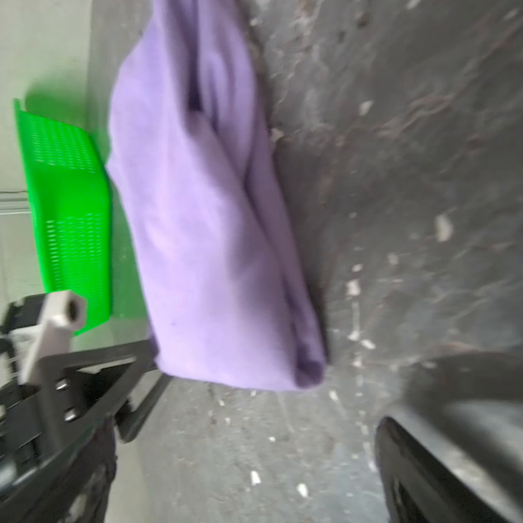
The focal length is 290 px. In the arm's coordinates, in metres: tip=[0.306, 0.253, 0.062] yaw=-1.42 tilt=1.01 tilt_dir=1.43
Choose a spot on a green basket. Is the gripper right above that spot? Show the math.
Green basket: at (62, 166)
Where the gripper would land: (342, 376)
Gap right in the image ~ -0.397 m
Gap up in the image ~ 0.100 m
Image right, in the arm's axes = (cos(yaw), sin(yaw)) = (cos(-1.42), sin(-1.42)) = (0.150, -0.989)
Image up, in the arm's axes = (-sin(yaw), cos(yaw)) = (0.989, 0.150)
Move = gap right * image right + gap up * image up = -0.397 * (0.150, -0.989) + 0.100 * (0.989, 0.150) = (0.039, 0.408) m
New position = tip + move = (0.306, 0.253) + (0.039, 0.408) = (0.345, 0.661) m
Distance to move = sqrt(0.039**2 + 0.408**2) = 0.410 m
Lined up (within 0.02 m)? 0.410 >= 0.02, so no
